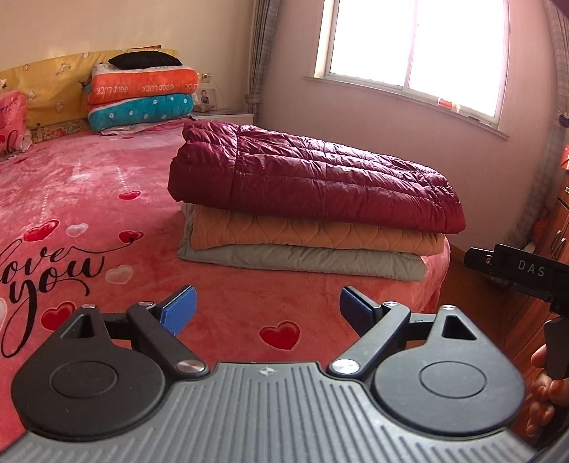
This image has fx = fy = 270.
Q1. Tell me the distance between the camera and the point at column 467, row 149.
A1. around 1.23 meters

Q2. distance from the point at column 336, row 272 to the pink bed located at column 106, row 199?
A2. around 0.50 meters

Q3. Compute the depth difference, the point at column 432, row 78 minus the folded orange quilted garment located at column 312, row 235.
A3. around 0.95 meters

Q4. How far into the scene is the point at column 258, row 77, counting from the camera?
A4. around 1.91 meters

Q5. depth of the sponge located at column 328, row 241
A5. no sponge in this image

